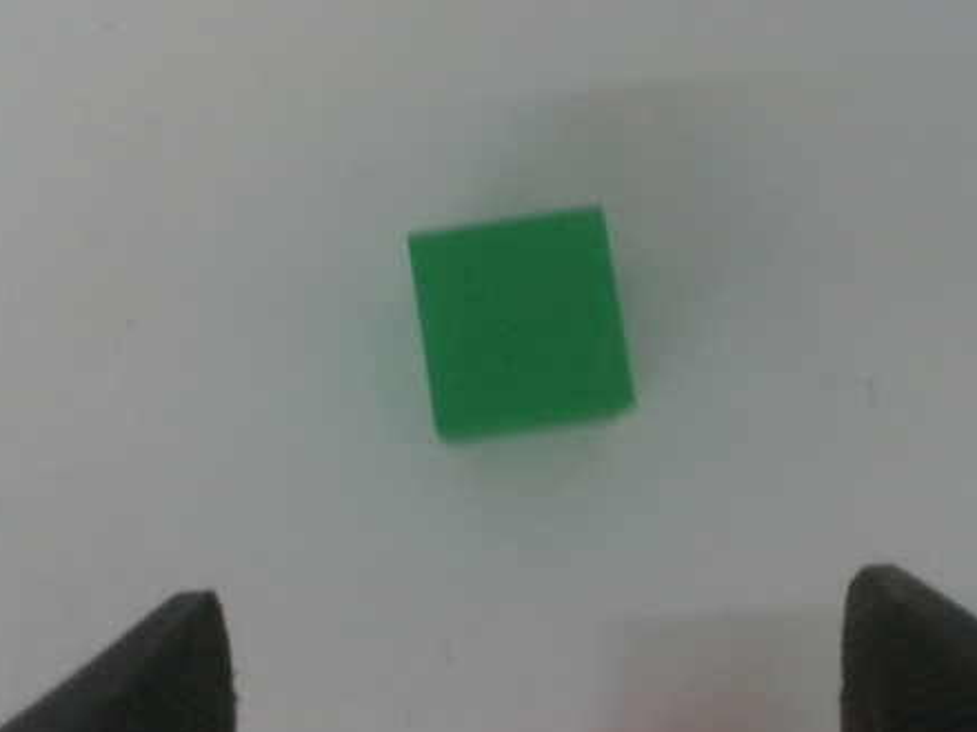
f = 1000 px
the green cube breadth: 2.0 in.
